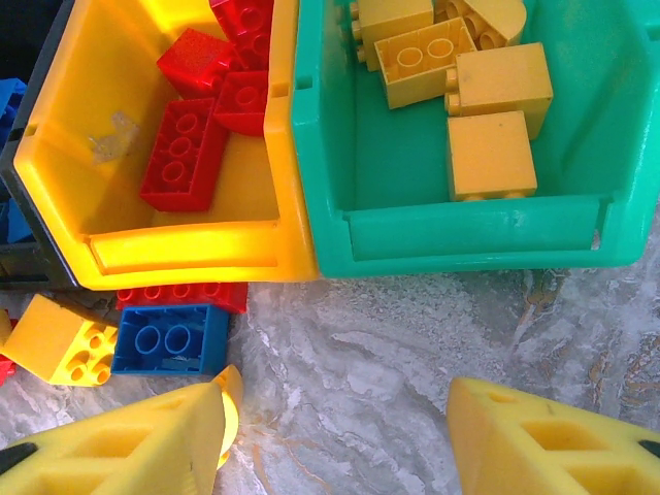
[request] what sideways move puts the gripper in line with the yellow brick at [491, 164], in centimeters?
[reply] I'd say 6.6 centimeters to the right.
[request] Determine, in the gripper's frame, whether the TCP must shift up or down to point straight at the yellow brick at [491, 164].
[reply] For pointing at the yellow brick at [491, 164], the required vertical shift in the gripper's frame is up.
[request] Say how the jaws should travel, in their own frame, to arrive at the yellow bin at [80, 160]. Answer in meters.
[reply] Using the gripper's own axes, the move from the fingertips to the yellow bin at [80, 160] is 0.119 meters to the left, 0.029 meters up and 0.120 meters forward.
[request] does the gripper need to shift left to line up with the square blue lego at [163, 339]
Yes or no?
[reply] yes
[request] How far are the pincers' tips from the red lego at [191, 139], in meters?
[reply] Distance is 0.183 meters.
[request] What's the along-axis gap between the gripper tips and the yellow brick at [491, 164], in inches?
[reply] 3.8 inches from the fingertips.
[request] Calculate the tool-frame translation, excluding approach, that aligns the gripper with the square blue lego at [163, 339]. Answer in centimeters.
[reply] The in-plane displacement from the gripper axis to the square blue lego at [163, 339] amounts to 8.0 centimeters to the left and 4.8 centimeters down.
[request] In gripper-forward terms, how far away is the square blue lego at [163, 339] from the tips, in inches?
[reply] The square blue lego at [163, 339] is 3.3 inches ahead.
